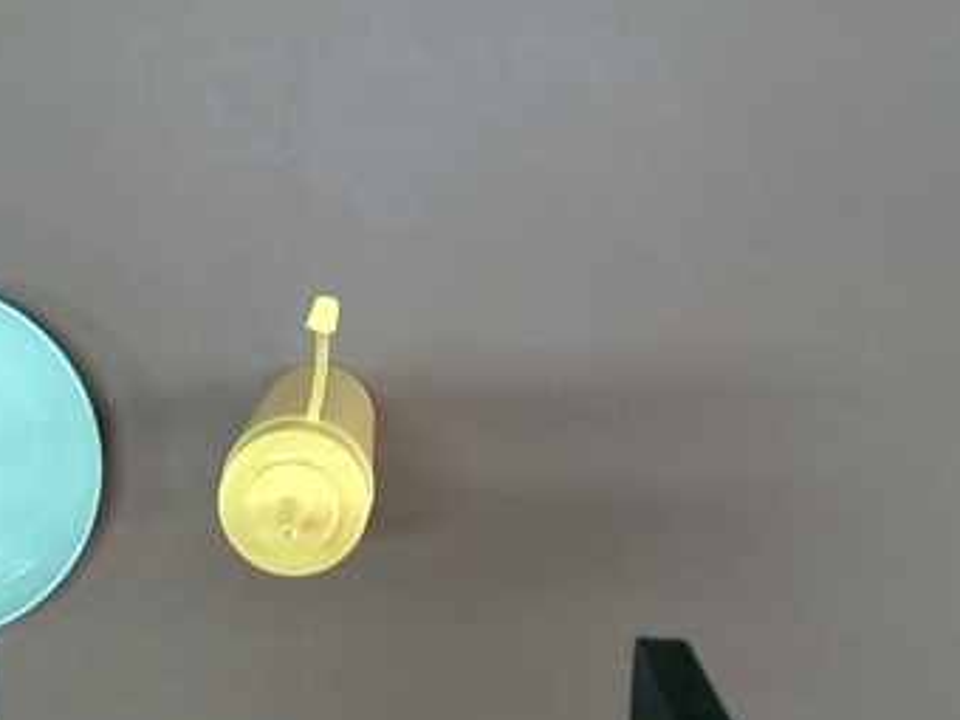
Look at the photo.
Compared with the jaws, the yellow squeeze bottle at x=295, y=495 is off to the left.
In the gripper's forward direction, the gap from the tips to the yellow squeeze bottle at x=295, y=495 measures 0.265 m.
